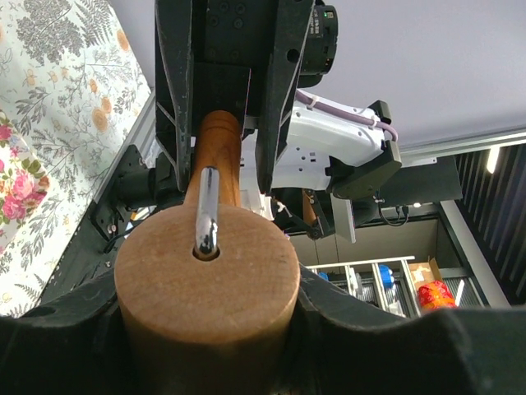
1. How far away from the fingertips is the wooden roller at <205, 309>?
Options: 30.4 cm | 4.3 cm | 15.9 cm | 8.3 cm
8.3 cm
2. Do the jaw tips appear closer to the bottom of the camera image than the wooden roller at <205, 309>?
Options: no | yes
no
